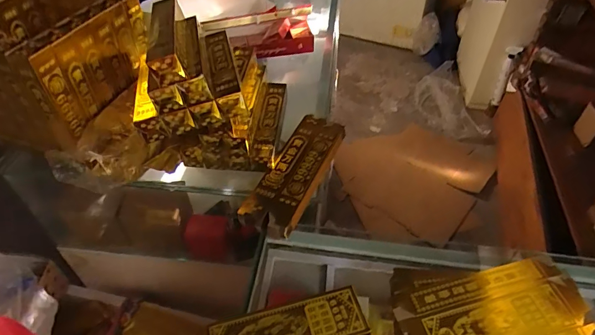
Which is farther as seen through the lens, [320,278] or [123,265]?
[123,265]

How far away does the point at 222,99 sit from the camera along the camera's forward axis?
0.602m

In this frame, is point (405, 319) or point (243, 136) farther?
point (243, 136)

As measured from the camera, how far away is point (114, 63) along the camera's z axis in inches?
27.45

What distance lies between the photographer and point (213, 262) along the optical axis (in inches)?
35.06

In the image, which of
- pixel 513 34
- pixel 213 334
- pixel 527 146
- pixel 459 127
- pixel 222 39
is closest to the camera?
pixel 213 334

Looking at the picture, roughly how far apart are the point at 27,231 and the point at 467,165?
7.356 ft

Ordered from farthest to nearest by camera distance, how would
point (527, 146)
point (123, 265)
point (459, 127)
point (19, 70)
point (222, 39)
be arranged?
point (459, 127) > point (527, 146) > point (123, 265) > point (222, 39) > point (19, 70)

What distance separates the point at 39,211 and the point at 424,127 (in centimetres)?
179.5

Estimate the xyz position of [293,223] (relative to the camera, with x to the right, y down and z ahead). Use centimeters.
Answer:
(-0.6, 9.2, 63.6)

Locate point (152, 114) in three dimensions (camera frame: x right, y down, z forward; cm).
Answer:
(-22.2, -8.1, 59.7)

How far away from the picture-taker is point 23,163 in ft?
2.422

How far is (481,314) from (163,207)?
61.0cm

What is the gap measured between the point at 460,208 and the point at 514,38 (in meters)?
0.829

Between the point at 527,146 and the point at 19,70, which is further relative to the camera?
the point at 527,146

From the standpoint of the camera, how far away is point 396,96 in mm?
2293

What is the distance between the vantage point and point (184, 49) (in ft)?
2.020

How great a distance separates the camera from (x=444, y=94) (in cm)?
224.9

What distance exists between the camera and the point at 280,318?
494 mm

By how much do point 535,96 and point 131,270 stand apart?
1.544m

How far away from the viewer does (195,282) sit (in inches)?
37.32

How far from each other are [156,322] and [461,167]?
1.581 m

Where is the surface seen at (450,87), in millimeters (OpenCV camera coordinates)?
(863, -452, 2210)
